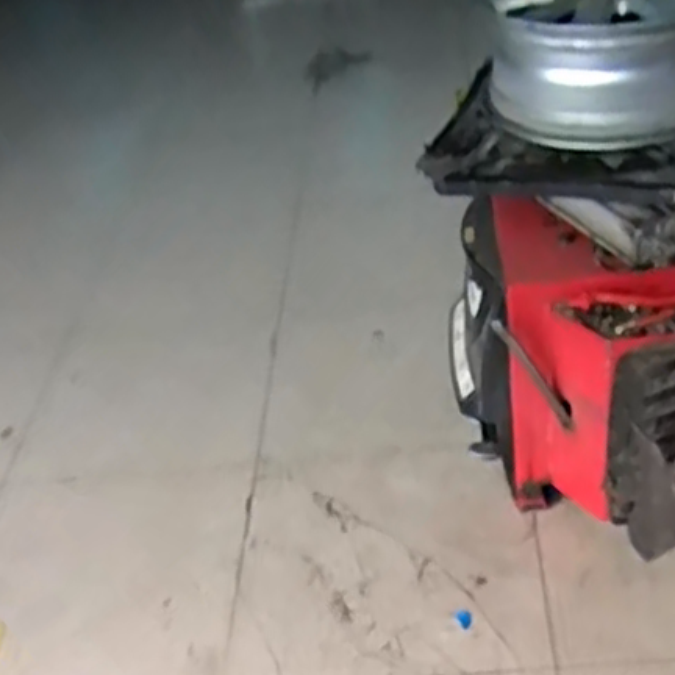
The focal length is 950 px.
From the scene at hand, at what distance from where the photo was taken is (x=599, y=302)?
159.8 cm

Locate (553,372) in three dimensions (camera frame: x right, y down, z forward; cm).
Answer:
(39.8, 6.5, 173.1)

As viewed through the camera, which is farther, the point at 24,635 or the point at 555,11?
the point at 24,635

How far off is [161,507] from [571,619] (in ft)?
3.244

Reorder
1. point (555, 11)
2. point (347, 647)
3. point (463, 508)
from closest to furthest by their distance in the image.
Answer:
1. point (555, 11)
2. point (347, 647)
3. point (463, 508)

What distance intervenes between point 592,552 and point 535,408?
307 millimetres

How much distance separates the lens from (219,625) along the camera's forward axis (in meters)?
1.812

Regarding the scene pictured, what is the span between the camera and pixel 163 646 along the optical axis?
1.790 meters

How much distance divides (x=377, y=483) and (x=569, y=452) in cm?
44.1

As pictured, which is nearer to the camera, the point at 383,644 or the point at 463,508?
the point at 383,644

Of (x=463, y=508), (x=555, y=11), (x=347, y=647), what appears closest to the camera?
(x=555, y=11)

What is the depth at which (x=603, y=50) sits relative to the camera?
1447mm

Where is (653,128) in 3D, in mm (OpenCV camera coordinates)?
(497, -327, 1492)

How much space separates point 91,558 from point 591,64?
150.3 centimetres

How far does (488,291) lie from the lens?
5.568 feet

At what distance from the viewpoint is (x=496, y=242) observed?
71.05 inches

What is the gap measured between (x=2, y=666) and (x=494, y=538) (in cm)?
99.5

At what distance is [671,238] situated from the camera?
1.475 m

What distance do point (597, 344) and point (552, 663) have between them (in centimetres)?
57.1

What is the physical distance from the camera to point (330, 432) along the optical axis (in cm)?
223.3

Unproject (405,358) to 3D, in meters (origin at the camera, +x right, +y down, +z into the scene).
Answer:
(0.168, 0.052, 2.336)

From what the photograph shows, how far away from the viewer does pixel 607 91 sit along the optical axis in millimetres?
1471

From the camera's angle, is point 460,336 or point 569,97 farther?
point 460,336
